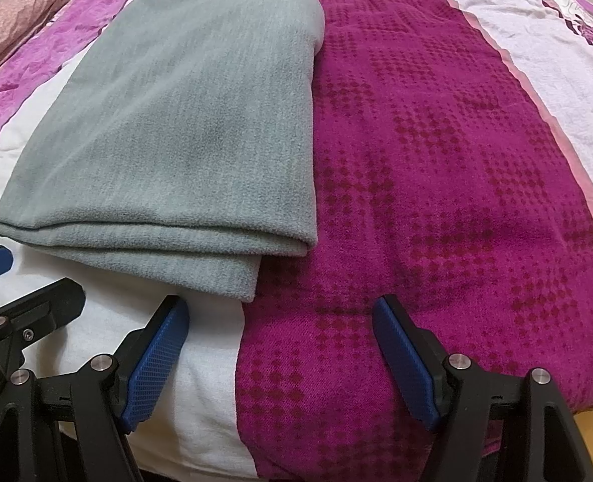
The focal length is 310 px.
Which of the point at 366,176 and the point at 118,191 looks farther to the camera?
the point at 366,176

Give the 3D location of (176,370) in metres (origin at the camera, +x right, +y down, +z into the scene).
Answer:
(-0.040, 0.045, 0.094)

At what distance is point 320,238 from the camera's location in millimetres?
110

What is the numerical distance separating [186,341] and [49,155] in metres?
0.118

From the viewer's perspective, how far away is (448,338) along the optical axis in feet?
0.305

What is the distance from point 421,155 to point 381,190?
2.7cm

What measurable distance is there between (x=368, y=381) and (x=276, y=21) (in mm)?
143

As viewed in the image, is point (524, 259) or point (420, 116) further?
point (420, 116)

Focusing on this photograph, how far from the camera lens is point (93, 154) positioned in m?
0.103

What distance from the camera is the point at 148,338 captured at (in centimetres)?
8.0

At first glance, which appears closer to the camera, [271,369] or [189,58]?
[271,369]

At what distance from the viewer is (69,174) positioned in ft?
0.338

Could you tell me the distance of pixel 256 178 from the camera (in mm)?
90

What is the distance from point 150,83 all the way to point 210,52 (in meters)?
0.035

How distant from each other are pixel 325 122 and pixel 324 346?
0.315 ft

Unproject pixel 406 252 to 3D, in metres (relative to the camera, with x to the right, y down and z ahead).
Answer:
(0.040, 0.004, 0.106)

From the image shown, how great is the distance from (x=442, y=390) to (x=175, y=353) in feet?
0.266

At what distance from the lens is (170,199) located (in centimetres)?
9.1

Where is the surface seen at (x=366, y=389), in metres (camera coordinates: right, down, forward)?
(0.022, 0.047, 0.089)

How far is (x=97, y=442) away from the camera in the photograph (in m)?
0.042

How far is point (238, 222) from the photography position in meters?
0.087
